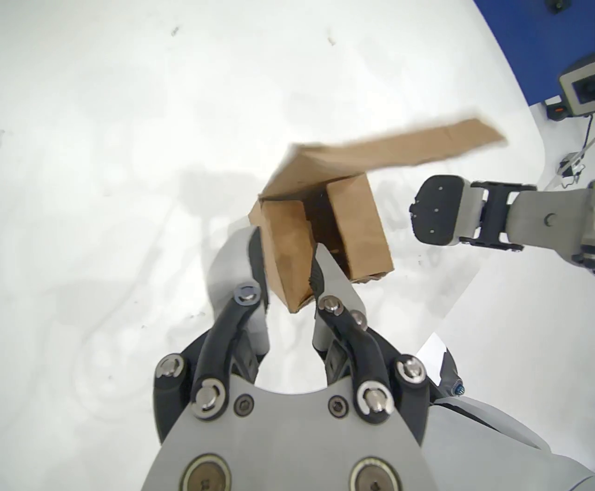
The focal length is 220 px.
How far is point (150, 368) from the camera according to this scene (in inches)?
7.63

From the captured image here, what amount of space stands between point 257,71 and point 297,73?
0.042 m

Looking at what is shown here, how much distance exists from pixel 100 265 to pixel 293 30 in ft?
0.961

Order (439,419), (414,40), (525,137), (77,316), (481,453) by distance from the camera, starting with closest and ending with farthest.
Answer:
(77,316), (481,453), (414,40), (439,419), (525,137)

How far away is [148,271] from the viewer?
190 millimetres

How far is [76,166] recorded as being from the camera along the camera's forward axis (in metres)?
0.170

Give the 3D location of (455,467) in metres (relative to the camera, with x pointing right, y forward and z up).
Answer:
(0.194, 0.230, -0.253)

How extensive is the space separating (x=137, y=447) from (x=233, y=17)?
419 millimetres

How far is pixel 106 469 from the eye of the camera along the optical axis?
0.183m

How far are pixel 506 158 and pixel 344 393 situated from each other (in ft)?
1.529

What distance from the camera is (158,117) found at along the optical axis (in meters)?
0.187

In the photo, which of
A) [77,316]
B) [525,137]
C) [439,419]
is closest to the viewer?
[77,316]

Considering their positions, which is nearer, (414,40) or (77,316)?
(77,316)

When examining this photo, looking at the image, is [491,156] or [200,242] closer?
[200,242]

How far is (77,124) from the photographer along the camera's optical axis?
0.551 feet

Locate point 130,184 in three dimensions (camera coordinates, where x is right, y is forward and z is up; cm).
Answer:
(-13.5, 18.3, 5.7)

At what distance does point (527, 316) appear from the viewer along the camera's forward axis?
1479 millimetres

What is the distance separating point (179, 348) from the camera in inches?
7.89

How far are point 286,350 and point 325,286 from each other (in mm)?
159

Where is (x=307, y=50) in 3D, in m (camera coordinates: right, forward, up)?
(0.018, 0.224, 0.211)

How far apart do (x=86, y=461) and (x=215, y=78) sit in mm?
373

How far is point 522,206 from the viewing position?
0.473 ft

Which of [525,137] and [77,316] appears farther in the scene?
[525,137]
